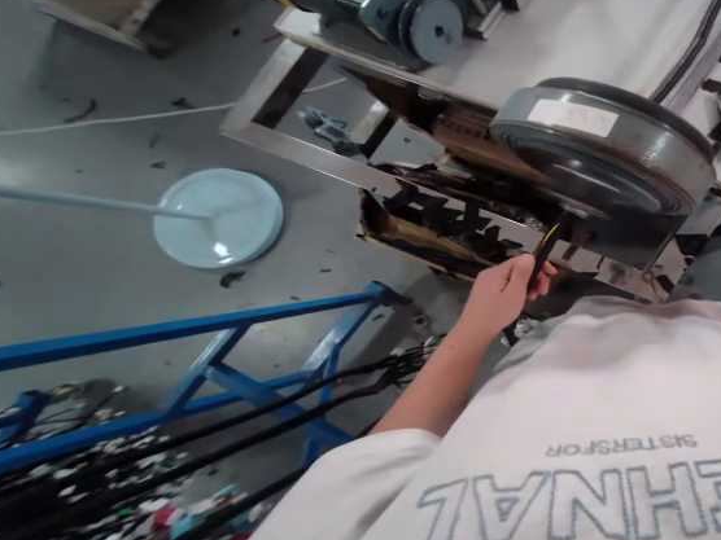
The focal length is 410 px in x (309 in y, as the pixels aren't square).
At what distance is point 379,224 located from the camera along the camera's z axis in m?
1.10

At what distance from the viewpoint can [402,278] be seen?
5.239 feet

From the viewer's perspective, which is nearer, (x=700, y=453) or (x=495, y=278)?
(x=700, y=453)

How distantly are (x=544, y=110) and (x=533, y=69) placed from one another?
0.25 metres

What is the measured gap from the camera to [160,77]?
2.13m

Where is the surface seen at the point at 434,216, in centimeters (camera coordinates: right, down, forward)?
(8.4, -9.1, 56.5)

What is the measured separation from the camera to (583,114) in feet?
0.87

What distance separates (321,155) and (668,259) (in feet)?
1.66

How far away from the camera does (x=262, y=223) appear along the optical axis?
1.88m

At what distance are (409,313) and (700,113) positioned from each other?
1.32 m

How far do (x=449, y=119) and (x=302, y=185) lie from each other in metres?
1.08

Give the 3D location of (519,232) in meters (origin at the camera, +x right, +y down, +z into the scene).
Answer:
(0.174, -0.058, 0.493)

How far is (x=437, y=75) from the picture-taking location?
0.54 meters

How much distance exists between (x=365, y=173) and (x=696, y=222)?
1.475 feet

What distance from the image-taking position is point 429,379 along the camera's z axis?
1.331 ft

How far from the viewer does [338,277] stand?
1747 mm

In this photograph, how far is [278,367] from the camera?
1.89 meters

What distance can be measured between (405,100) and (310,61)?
6.81 inches

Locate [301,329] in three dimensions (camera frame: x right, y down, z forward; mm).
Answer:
(-192, 295, 1903)
